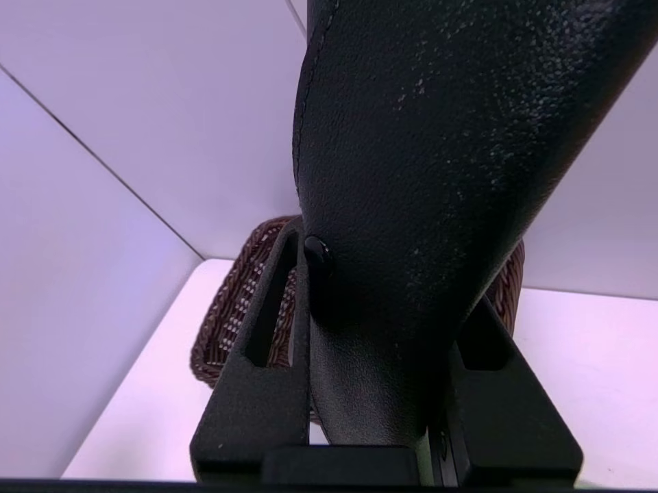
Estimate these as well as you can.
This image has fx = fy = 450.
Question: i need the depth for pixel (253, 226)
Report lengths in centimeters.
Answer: About 58.4 centimeters from the camera.

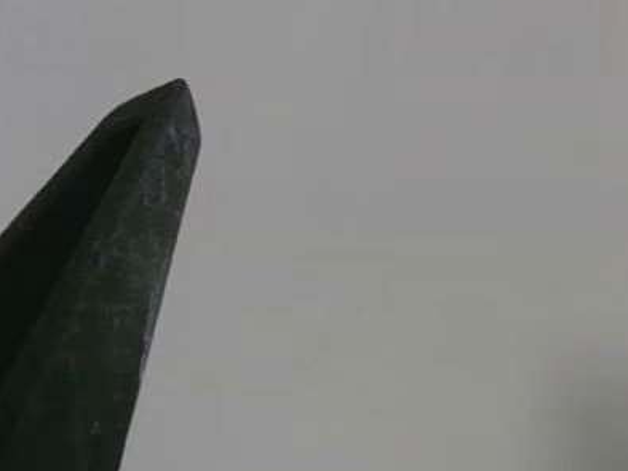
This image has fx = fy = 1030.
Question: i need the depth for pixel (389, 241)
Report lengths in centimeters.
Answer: About 23.4 centimeters from the camera.

